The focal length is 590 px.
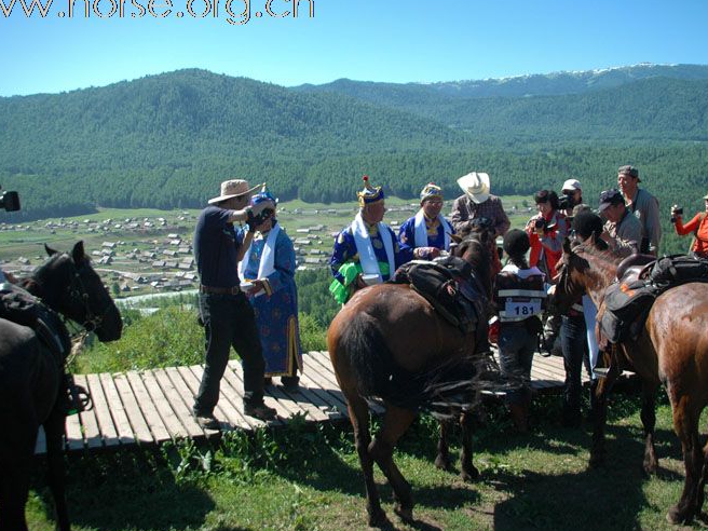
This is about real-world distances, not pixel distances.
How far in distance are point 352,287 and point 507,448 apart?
7.00ft

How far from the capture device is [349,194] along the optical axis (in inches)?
2136

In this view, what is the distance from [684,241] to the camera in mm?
27600

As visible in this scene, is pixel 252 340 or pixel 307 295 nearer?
pixel 252 340

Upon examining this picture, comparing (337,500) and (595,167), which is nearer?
(337,500)

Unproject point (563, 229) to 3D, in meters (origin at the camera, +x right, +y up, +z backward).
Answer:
(2.63, 0.45, -7.32)

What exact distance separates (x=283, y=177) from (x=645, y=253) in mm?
58791

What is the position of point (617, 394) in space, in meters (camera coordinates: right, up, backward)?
(2.99, -1.46, -6.61)

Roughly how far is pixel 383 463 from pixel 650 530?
193cm

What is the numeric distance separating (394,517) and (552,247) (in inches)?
166

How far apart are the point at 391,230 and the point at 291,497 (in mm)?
2590

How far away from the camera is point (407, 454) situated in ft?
17.7

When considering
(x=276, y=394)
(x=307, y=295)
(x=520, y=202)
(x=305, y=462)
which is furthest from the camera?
(x=520, y=202)

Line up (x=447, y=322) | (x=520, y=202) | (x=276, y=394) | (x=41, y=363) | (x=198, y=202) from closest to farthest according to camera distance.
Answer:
1. (x=41, y=363)
2. (x=447, y=322)
3. (x=276, y=394)
4. (x=520, y=202)
5. (x=198, y=202)

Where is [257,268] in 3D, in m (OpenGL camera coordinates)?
(-1.01, -0.03, -6.24)

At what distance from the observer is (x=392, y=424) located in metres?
4.02

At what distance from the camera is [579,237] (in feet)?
18.3

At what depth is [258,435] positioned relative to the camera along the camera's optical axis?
5.25 metres

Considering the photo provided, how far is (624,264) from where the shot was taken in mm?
4877

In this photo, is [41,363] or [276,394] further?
[276,394]

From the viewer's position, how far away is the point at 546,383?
6.52 m

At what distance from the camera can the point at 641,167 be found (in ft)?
211

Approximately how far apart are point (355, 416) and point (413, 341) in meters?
0.68
